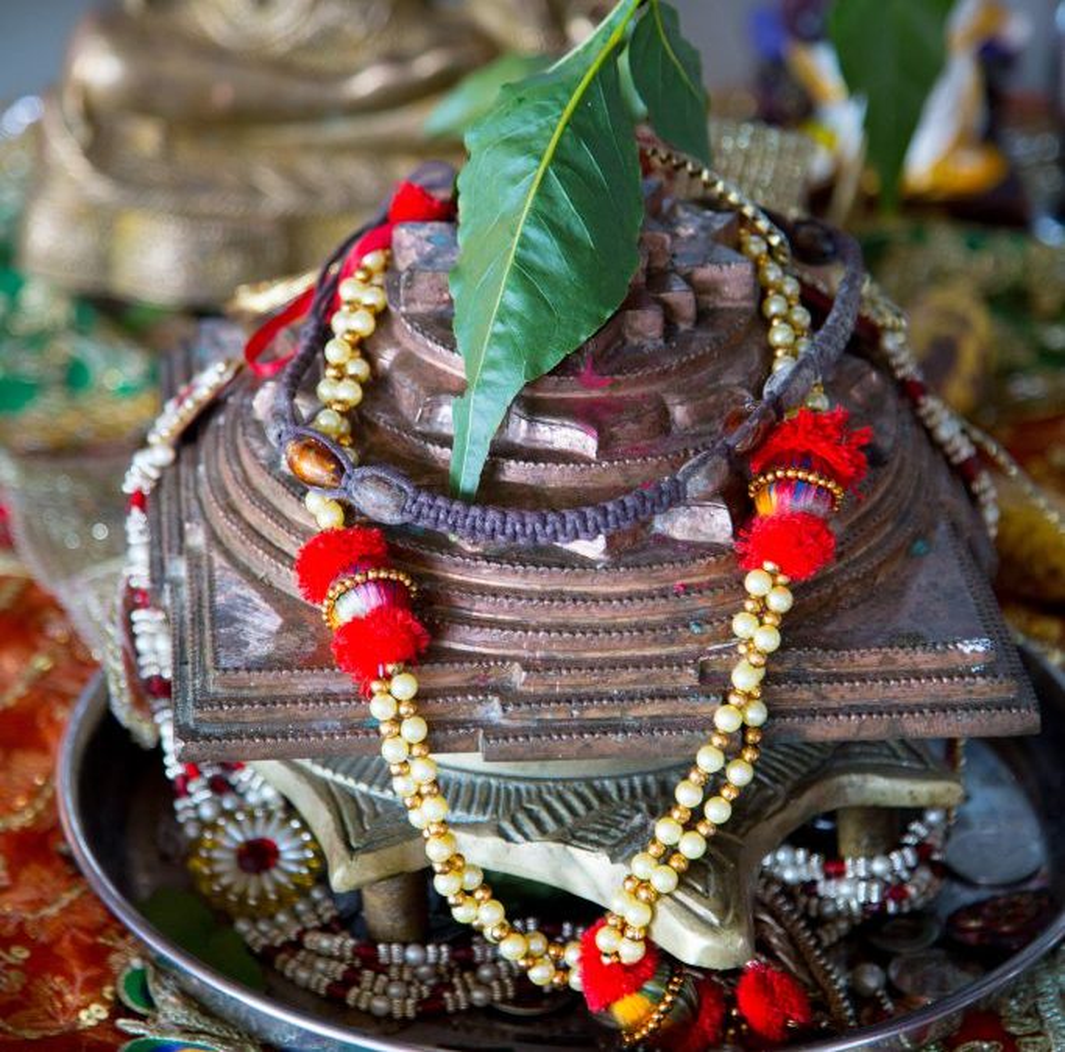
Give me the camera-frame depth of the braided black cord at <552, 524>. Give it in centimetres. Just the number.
32.6
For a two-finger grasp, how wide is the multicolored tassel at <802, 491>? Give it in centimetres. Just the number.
1.3
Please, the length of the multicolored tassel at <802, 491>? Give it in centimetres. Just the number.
2.2
